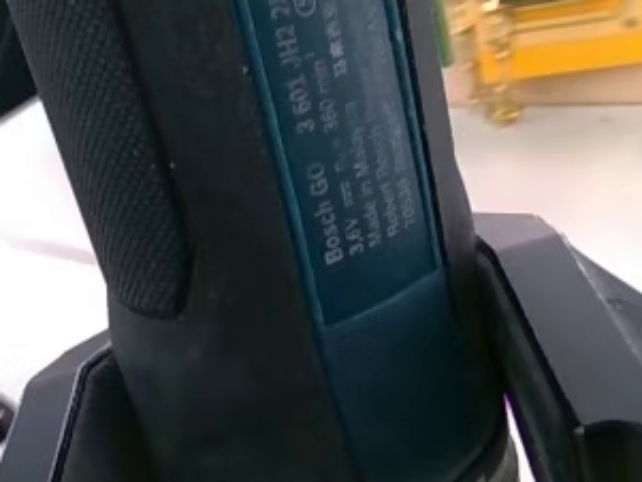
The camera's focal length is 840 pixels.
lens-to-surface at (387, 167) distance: 6.6 centimetres
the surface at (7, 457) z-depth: 7.0 centimetres
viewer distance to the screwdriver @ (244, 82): 5.9 centimetres
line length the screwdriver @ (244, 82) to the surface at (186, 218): 1.1 centimetres
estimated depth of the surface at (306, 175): 6.3 centimetres
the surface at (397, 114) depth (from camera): 6.6 centimetres
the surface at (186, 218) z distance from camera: 6.3 centimetres
